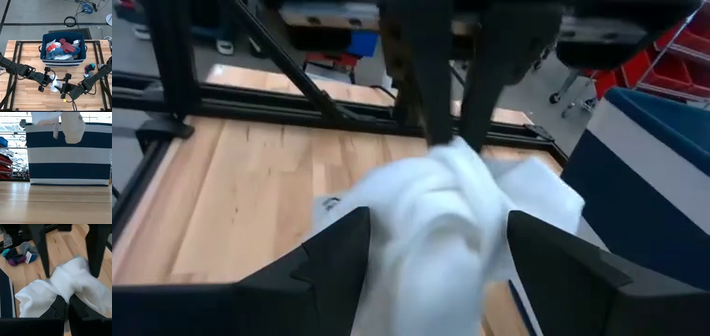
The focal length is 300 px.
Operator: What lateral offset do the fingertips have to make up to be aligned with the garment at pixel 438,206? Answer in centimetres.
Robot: left 0.2 centimetres
